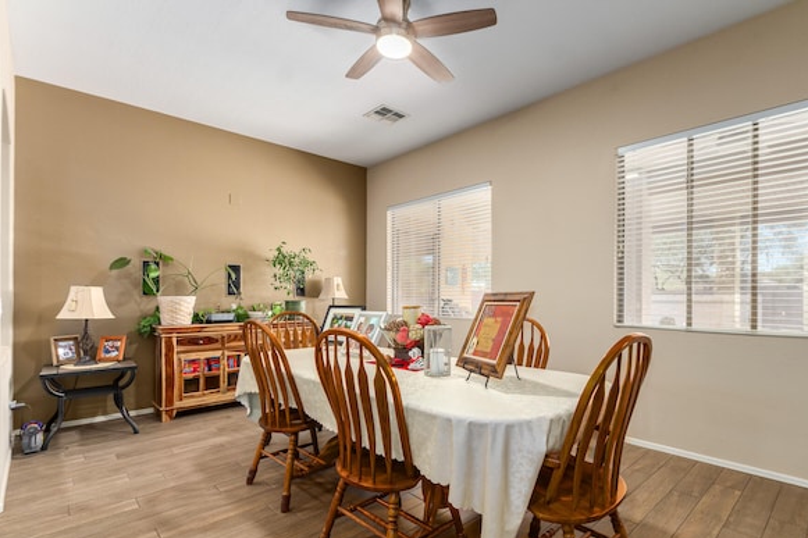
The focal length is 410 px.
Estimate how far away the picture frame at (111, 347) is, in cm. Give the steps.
Edges: (97, 348), (125, 348)
Actual size: about 23.2 cm
Size in the image = 125 - 97 = 28 px
Depth = focal length * actual size / size in the image = 410 * 23.2 / 28 = 339.7 cm
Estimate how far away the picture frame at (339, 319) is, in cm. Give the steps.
Edges: (326, 309), (363, 309)
Actual size: about 24.4 cm
Size in the image = 363 - 326 = 37 px
Depth = focal length * actual size / size in the image = 410 * 24.4 / 37 = 270.4 cm
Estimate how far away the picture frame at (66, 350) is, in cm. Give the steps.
Edges: (65, 335), (65, 365)
Actual size: about 23.5 cm
Size in the image = 365 - 335 = 30 px
Depth = focal length * actual size / size in the image = 410 * 23.5 / 30 = 321.2 cm
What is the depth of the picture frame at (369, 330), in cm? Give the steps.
Edges: (351, 327), (383, 327)
Actual size: about 19.3 cm
Size in the image = 383 - 351 = 32 px
Depth = focal length * actual size / size in the image = 410 * 19.3 / 32 = 247.3 cm
